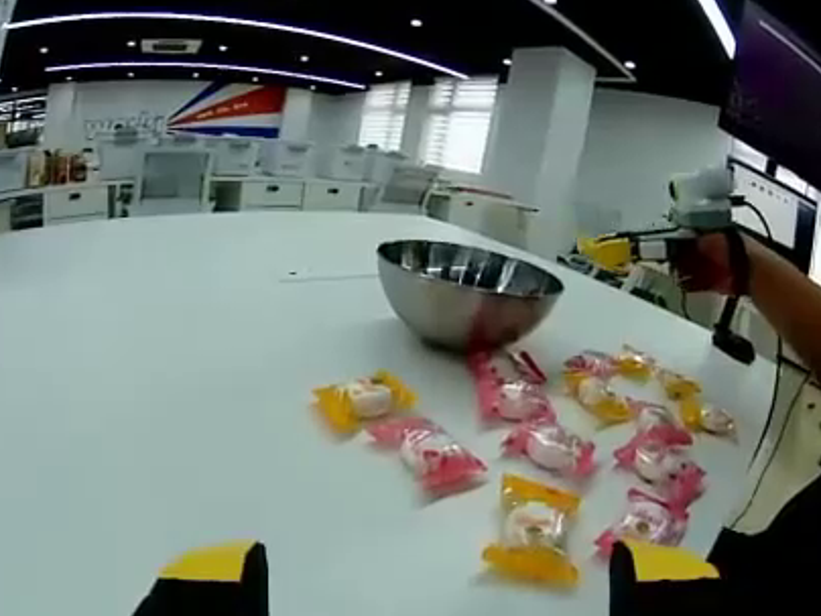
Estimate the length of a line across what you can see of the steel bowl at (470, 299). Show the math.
Physical size ≈ 15.8 cm
Edge pixels: (382, 285), (547, 313)
Size in the image = √((547 - 382)² + (313 - 285)²) = 167 px
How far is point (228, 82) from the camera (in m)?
5.609
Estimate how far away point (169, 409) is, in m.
0.265
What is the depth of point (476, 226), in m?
3.376
